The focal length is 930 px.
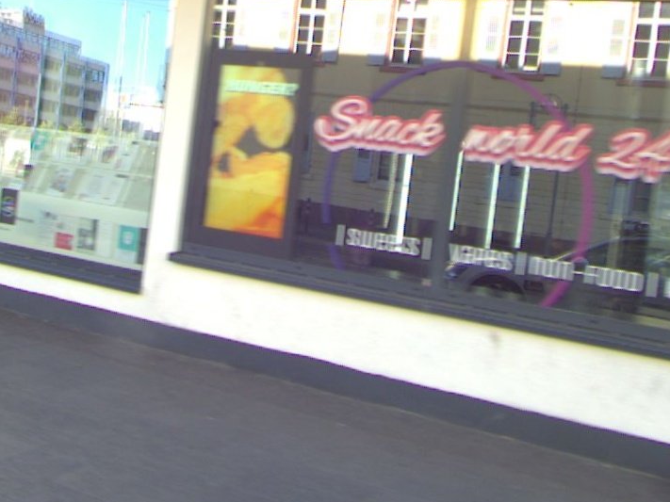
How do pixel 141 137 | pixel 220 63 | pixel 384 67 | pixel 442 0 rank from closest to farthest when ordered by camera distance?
pixel 442 0, pixel 220 63, pixel 141 137, pixel 384 67

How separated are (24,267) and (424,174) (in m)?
3.96

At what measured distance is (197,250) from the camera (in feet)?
22.8

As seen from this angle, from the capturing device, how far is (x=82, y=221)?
7.92m

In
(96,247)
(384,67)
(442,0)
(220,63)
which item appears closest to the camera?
(442,0)

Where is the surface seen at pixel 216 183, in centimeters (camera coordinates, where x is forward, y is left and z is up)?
(701, 91, 49)

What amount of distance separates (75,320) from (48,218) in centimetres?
119

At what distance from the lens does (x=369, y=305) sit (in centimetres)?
644

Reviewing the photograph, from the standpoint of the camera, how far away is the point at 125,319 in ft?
23.5

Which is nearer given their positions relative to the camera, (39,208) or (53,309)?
(53,309)

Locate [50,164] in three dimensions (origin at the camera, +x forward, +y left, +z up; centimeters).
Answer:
(826, 263, 75)

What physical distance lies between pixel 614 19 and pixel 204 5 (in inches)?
114

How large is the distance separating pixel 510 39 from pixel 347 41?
526 cm

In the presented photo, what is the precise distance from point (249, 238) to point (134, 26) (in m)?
9.36

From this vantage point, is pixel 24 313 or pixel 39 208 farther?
pixel 39 208

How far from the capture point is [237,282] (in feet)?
22.4

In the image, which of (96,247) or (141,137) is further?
(141,137)

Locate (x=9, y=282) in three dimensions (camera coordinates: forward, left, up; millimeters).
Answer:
(7666, 2776, -264)

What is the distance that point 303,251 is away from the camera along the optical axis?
7.86 m

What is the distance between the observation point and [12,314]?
297 inches

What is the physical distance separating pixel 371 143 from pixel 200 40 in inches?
62.1

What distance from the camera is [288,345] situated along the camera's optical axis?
6677 mm

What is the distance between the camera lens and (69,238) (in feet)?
26.1
